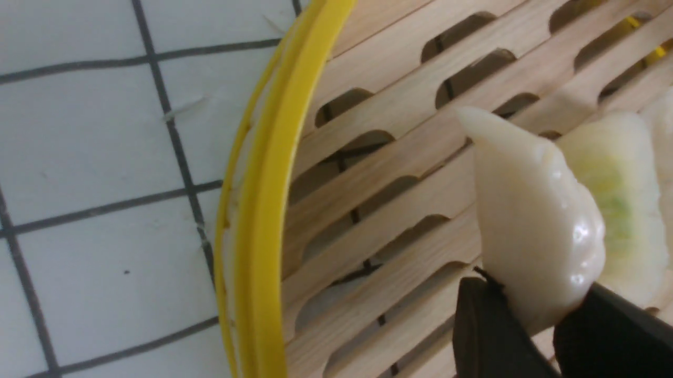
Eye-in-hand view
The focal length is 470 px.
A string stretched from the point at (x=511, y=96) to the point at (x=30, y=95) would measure 14.6 centimetres.
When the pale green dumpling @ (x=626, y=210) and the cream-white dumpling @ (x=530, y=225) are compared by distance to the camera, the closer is the cream-white dumpling.
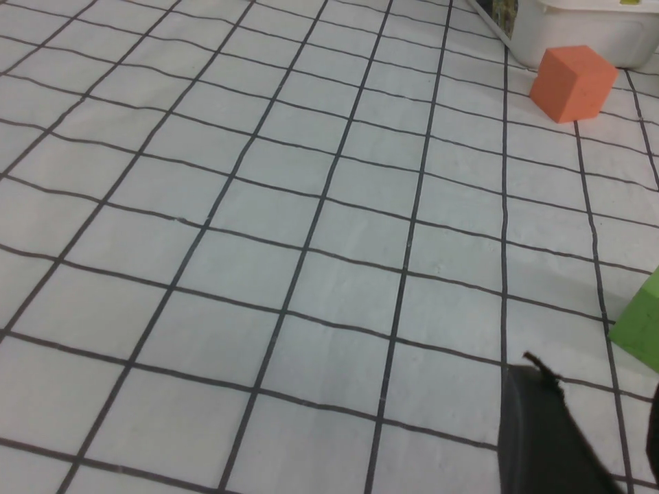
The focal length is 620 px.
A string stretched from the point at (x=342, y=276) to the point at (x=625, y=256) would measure 15.6 centimetres.
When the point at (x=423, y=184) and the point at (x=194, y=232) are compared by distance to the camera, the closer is the point at (x=194, y=232).
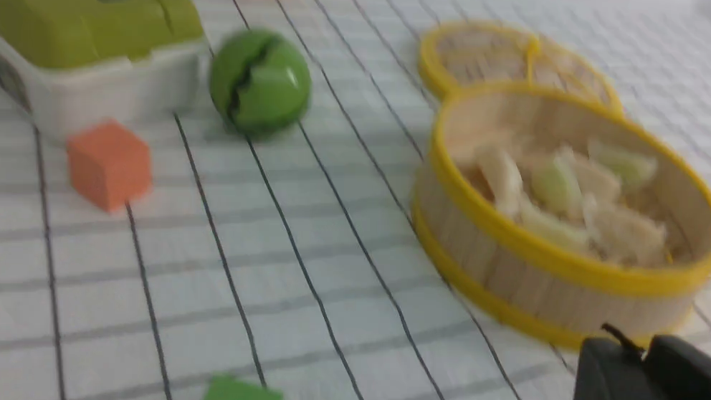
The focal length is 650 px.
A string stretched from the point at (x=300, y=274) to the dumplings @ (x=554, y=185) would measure 21.5 centimetres.
